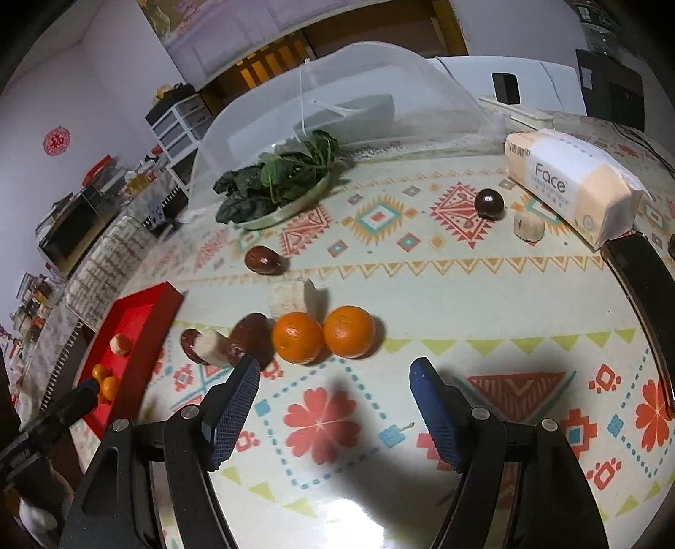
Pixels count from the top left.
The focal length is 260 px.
1. How far is the dark round fruit @ (488, 204) from the patterned tablecloth @ (443, 295)? Use millimetres.
99 mm
2. which one closer to camera, the single date @ (262, 261) or the patterned tablecloth @ (443, 295)?
the patterned tablecloth
3. does pixel (272, 452) sit closer to the lens than the dark round fruit @ (488, 204) does
yes
4. Give me the range from the camera to pixel (341, 353). Use millimetres.
163 mm
5. What's the camera's distance to pixel (258, 188)? Use millimetres.
326 mm
6. Which is the more distant of pixel (249, 262) and pixel (233, 117)?
pixel (233, 117)
7. Is pixel (438, 275) nearer to the camera than pixel (509, 281), or the other way round?
pixel (509, 281)
